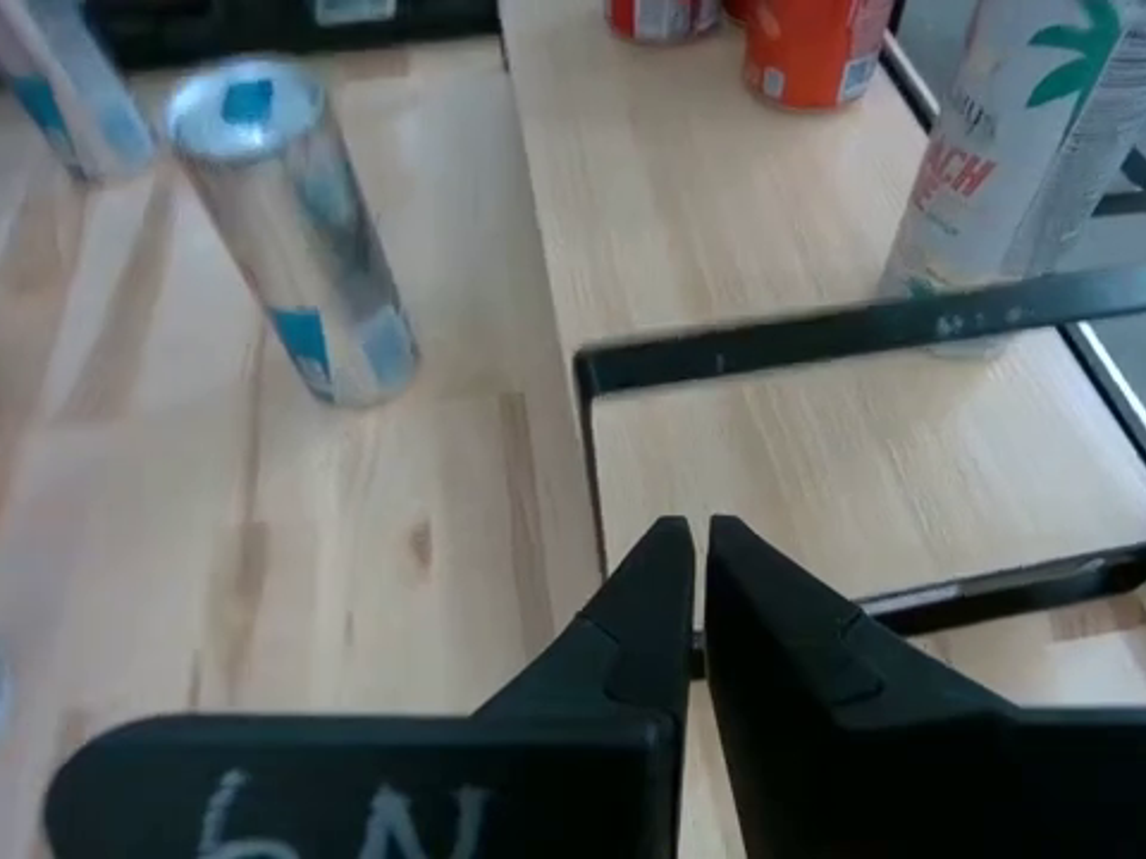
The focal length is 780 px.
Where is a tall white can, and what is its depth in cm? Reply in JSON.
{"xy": [1073, 60], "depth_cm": 19.8}
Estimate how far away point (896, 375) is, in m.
0.294
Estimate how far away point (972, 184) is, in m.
0.238
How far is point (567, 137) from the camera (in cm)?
38.1
